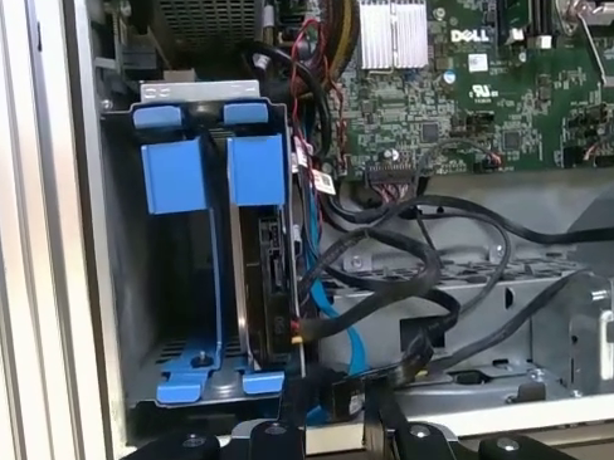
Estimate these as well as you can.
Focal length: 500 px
- farther from viewpoint the blue frame alone @ 181,176 vs point 600,177: Point 600,177
- camera range to point 356,150: 339 mm
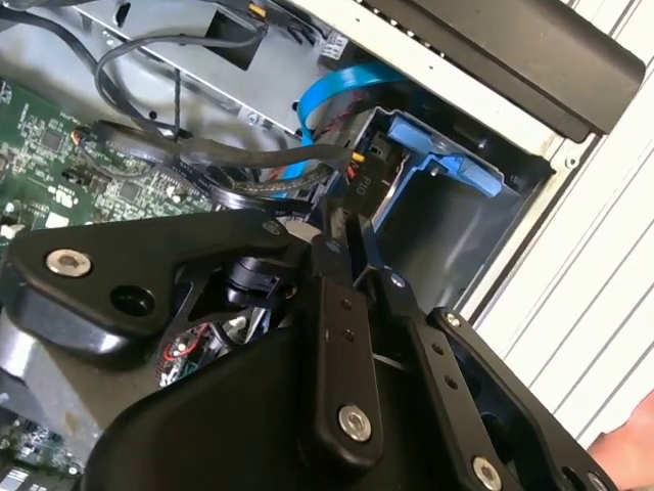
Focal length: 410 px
- farther from viewpoint point 193,33 vs point 271,134: Point 271,134
- camera range to point 551,149: 144 mm
